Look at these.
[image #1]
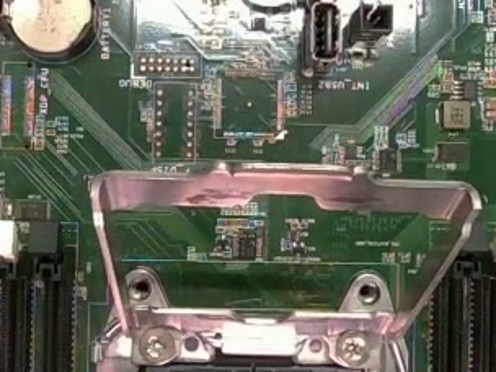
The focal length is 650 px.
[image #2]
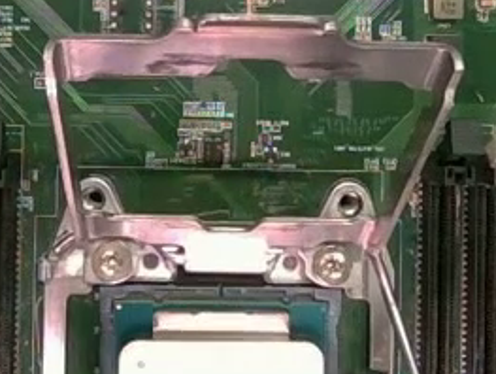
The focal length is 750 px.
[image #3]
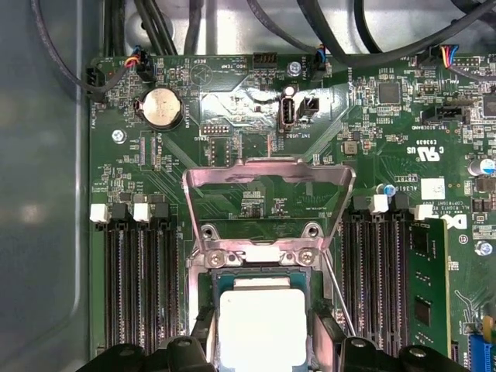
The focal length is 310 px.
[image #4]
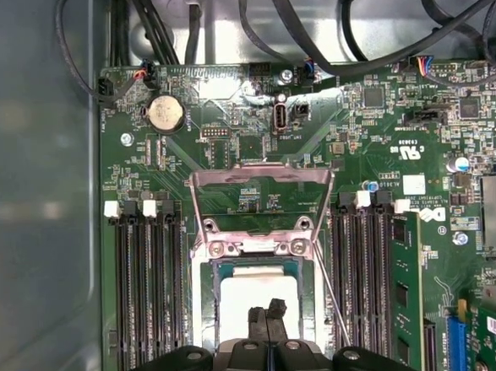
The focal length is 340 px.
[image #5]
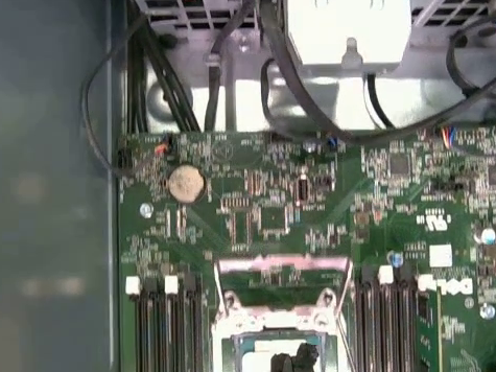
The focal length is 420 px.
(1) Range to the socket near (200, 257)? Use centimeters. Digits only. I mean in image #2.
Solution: 16.1
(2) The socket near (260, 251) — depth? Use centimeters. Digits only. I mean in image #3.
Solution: 15.3
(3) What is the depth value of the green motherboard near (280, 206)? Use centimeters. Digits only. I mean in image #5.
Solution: 23.9
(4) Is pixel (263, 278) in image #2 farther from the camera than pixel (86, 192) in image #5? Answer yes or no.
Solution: No
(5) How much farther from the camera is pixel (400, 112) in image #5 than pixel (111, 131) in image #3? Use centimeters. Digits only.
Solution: 9.0
